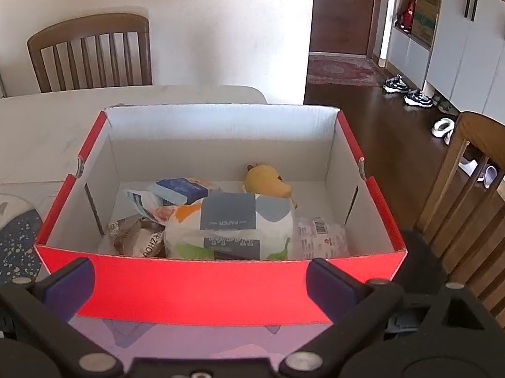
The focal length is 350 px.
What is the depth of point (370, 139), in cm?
183.7
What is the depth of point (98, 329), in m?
0.296
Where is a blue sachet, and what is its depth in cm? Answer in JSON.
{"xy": [182, 188], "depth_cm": 37.0}
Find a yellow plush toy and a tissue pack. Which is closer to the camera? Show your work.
Yellow plush toy: at (266, 181), depth ~ 37.5 cm
Tissue pack: at (229, 223), depth ~ 28.1 cm
Compare the depths: 28.1 < 37.5
Closer to the camera: tissue pack
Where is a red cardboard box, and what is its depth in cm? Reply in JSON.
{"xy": [224, 289], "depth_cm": 24.9}
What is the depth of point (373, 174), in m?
1.601
